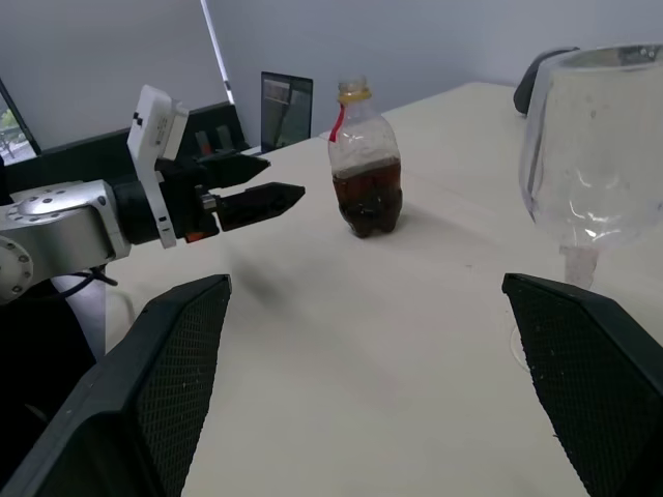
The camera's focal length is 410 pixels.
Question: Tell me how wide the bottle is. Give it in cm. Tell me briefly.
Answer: roughly 6.7cm

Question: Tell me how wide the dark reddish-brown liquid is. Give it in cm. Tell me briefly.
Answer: roughly 6.5cm

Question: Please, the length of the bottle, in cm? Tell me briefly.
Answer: 14.5cm or so.

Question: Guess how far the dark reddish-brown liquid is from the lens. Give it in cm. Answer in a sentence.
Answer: It's roughly 39.4cm from the lens.

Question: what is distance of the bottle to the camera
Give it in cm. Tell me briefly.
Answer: Roughly 38.0cm.

